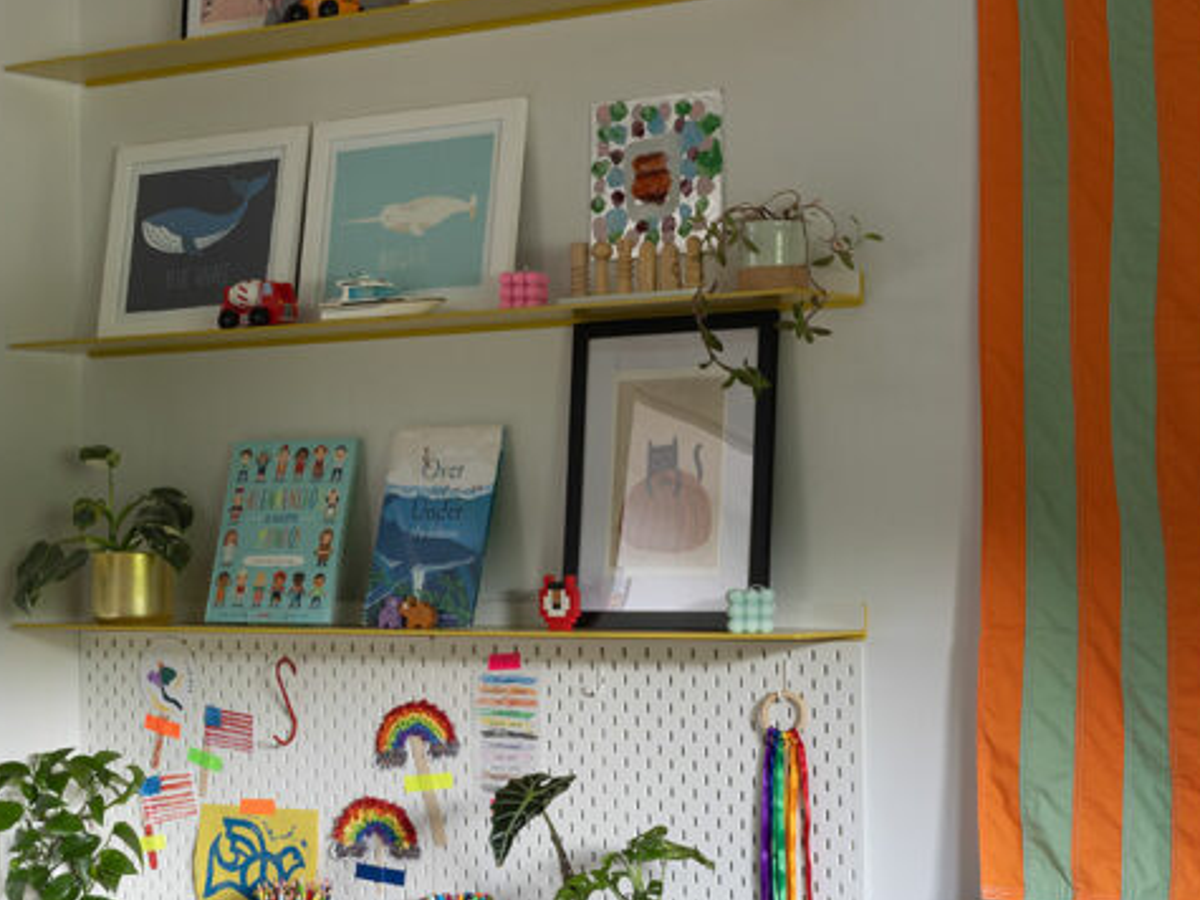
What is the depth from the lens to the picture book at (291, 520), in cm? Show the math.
Edge pixels: (295, 439), (269, 624)
True size parallel to the image plane ≈ 28.2 cm
Size in the image = √((295 - 269)² + (624 - 439)²) = 187 px
Focal length ≈ 2660 px
Depth = focal length × true size / size in the image = 2660 × 28.2 / 187 = 401.1 cm
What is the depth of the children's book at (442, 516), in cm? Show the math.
Edge pixels: (450, 425), (414, 630)
True size parallel to the image plane ≈ 30.0 cm
Size in the image = √((450 - 414)² + (630 - 425)²) = 208 px
Depth = focal length × true size / size in the image = 2660 × 30.0 / 208 = 383.7 cm
